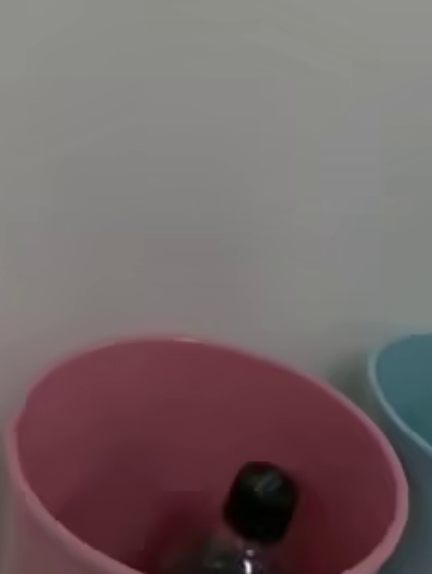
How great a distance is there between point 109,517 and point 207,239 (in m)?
0.16

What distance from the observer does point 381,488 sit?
32.2 centimetres

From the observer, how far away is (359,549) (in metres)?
0.33

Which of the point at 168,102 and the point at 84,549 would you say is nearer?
the point at 84,549

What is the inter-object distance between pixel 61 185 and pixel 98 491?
16.1 cm

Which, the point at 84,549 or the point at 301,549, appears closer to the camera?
the point at 84,549

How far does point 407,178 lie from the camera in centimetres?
41.0

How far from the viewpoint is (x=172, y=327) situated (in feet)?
1.30

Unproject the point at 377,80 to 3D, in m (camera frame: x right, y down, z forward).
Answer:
(0.086, -0.110, 0.375)

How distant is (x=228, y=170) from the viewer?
36.7cm

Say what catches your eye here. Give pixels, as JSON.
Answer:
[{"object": "PET bottle", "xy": [239, 532]}]

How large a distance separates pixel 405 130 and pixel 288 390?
15.6 centimetres

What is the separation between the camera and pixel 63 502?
14.70 inches

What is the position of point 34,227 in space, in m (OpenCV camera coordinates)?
(-0.086, -0.029, 0.344)

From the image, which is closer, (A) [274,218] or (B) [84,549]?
(B) [84,549]

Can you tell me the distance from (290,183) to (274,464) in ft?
0.48

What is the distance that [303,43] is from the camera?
351 mm

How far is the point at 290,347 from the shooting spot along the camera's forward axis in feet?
1.43
